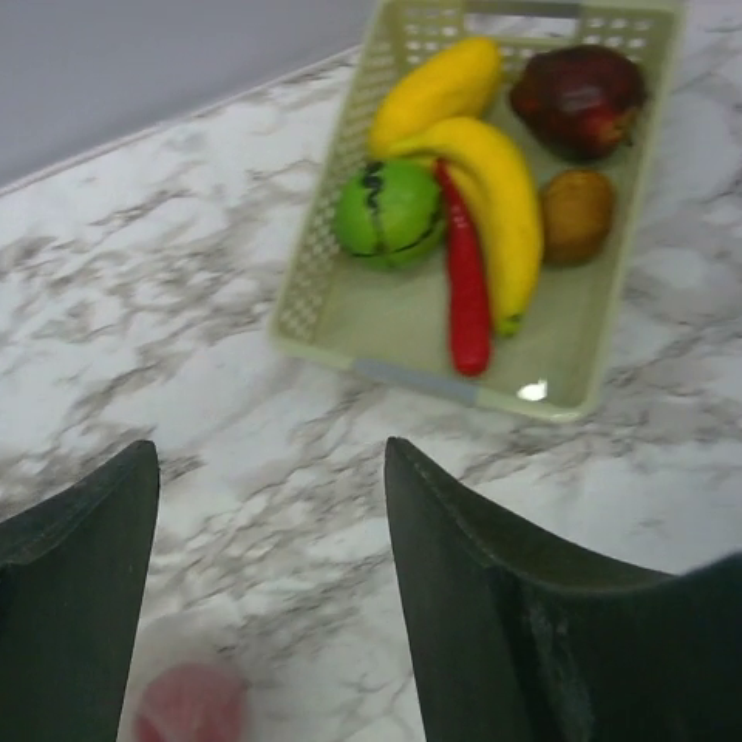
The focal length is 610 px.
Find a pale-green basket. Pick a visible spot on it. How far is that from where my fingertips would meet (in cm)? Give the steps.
Where the fingertips would meet: at (269, 454), depth ~ 14.9 cm
Pale-green basket: at (343, 316), depth ~ 48.6 cm
Ahead = object depth - fingertip depth = 48.6 - 14.9 = 33.7 cm
Right of the fingertips ~ 4.5 cm
Down from the fingertips ~ -6.6 cm
Distance = sqrt(ahead**2 + right**2 + down**2) = sqrt(33.7**2 + 4.5**2 + (-6.6)**2) = 34.6 cm
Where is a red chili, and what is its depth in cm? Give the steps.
Pixel: (467, 274)
Opposite edges: (458, 190), (473, 375)
Size in the image = sqrt((473 - 458)**2 + (375 - 190)**2) = 186 px
Real size ~ 14.0 cm
Depth = focal length * real size / size in the image = 610 * 14.0 / 186 = 45.9 cm
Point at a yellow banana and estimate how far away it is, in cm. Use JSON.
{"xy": [487, 163], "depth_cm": 41.5}
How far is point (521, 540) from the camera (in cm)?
8.4
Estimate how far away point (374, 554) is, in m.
0.44
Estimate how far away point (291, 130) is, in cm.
54.6
